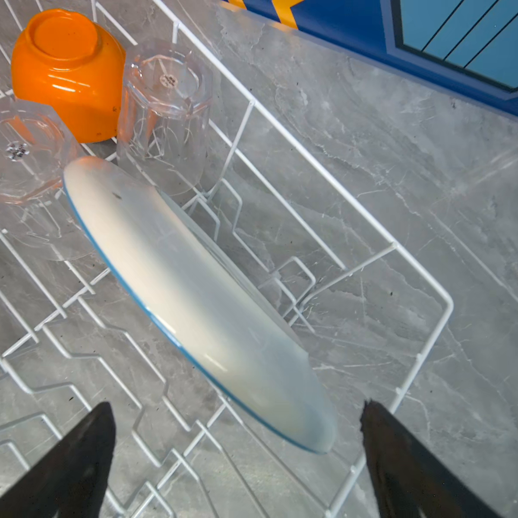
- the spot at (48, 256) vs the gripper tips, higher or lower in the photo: higher
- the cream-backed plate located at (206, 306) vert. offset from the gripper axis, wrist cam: 30 millimeters up
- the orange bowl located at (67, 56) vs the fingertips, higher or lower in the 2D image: higher
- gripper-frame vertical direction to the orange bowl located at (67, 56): up
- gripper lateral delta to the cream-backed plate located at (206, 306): 9 millimeters left
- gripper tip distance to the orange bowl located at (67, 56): 285 millimeters
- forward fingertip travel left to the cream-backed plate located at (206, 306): 16 millimeters
